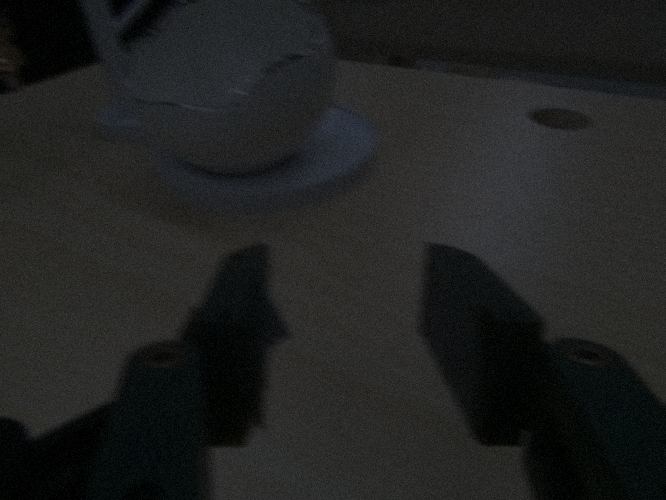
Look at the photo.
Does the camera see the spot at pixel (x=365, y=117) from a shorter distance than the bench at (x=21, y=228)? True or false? False
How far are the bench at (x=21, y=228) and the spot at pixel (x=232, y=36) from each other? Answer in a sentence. In the real scene, the bench at (x=21, y=228) and the spot at pixel (x=232, y=36) are separated by 0.194 m, point to point.
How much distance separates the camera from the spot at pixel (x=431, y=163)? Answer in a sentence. Relative to the camera, the spot at pixel (x=431, y=163) sits at a depth of 0.340 m.
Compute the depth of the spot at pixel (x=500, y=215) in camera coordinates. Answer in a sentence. The camera is separated from the spot at pixel (x=500, y=215) by 0.285 m.
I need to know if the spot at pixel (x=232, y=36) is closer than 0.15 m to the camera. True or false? False
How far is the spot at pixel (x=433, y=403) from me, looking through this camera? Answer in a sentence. Measured from the camera, the spot at pixel (x=433, y=403) is 0.182 m away.
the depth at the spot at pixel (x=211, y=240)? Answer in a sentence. From the viewpoint of this photo, the spot at pixel (x=211, y=240) is 0.267 m away.
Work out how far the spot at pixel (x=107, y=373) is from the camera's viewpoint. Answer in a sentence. The spot at pixel (x=107, y=373) is at a depth of 0.192 m.
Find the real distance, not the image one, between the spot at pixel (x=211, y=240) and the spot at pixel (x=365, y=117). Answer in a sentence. Going straight from the spot at pixel (x=211, y=240) to the spot at pixel (x=365, y=117) covers 0.180 m.
